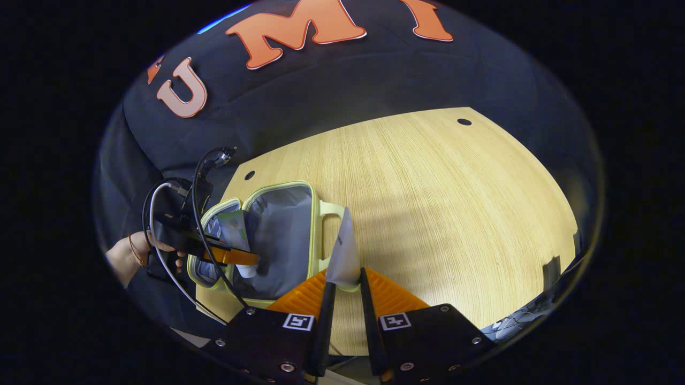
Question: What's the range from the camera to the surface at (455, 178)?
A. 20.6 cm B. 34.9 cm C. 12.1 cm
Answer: B.

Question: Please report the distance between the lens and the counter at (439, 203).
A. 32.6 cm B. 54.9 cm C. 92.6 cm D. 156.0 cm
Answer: A.

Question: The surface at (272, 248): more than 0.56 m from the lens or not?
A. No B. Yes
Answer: A.

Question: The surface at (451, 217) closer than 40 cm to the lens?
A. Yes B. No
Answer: A.

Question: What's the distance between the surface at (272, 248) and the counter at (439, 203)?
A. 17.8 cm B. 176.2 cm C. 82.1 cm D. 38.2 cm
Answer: D.

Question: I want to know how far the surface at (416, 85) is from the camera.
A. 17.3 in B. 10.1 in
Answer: A.

